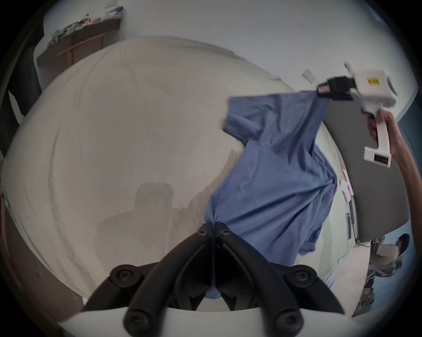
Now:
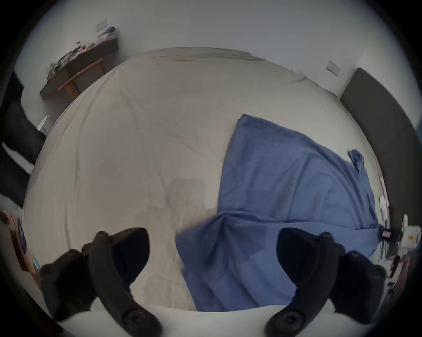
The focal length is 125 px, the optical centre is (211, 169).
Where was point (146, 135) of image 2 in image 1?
[134, 89]
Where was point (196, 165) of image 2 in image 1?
[166, 105]
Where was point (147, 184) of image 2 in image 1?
[130, 112]
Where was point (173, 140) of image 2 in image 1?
[153, 92]
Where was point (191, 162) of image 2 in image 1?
[163, 104]
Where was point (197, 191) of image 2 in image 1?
[164, 117]
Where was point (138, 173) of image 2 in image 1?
[125, 107]
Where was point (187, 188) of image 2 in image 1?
[157, 115]
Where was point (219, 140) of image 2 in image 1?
[184, 96]
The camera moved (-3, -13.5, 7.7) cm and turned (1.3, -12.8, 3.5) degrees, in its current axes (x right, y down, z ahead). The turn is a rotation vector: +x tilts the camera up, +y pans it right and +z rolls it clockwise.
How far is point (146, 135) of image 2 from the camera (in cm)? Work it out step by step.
Same point in image 1: (134, 89)
Lens distortion: too large to triangulate
Depth ≈ 22.7 cm
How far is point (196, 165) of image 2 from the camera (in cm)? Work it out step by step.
Same point in image 1: (166, 105)
Lens distortion: too large to triangulate
Depth ≈ 20.6 cm
